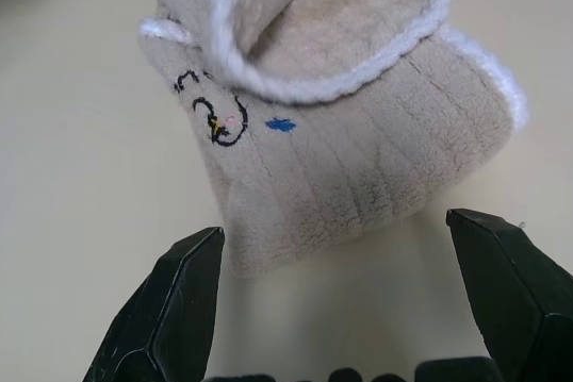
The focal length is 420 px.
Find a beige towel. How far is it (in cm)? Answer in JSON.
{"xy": [342, 128], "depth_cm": 17.2}
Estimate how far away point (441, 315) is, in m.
0.148
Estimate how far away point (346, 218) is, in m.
0.161
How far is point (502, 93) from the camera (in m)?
0.168
